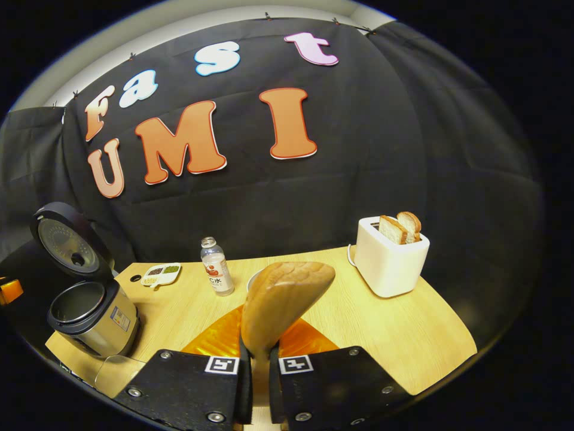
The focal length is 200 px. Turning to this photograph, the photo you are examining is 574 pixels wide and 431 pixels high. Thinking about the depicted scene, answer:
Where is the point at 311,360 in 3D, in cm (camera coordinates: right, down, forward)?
(1.6, 7.6, 6.5)

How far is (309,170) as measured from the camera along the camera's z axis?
0.63m

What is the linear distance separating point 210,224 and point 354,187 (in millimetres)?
559

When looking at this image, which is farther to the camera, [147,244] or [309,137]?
[147,244]

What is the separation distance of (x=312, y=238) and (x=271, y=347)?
63.9cm

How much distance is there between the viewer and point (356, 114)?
0.57 metres

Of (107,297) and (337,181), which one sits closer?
(107,297)

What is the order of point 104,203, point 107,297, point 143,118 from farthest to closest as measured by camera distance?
point 104,203 > point 143,118 > point 107,297

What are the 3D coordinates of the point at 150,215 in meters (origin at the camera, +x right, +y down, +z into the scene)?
(-0.567, -0.002, 0.658)

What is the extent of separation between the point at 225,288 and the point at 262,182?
40.1 centimetres

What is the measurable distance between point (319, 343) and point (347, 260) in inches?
21.32

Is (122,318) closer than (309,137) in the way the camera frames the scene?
Yes

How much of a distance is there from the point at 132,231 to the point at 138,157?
1.295 ft

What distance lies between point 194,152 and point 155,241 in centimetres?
48.6

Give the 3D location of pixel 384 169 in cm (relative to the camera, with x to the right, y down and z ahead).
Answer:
(37.4, -19.5, 63.7)

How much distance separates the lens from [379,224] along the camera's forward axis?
460 mm

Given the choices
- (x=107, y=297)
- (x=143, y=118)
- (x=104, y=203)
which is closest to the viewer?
(x=107, y=297)

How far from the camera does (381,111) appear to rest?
0.57 meters

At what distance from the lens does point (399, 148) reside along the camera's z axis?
613 millimetres

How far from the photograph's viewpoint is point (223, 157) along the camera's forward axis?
0.60m

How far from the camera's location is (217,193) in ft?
2.11

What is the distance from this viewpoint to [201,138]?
0.57 m

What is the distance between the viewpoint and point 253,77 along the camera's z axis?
0.50 m
